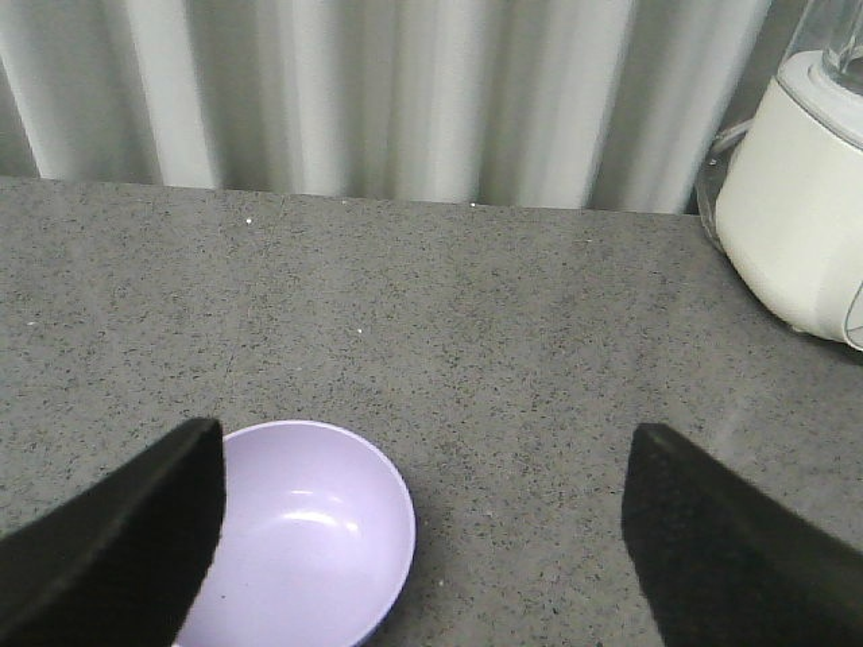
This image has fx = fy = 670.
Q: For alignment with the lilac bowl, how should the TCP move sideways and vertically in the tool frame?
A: Depth aside, aligning with the lilac bowl needs a move of 62 millimeters to the left and 195 millimeters down.
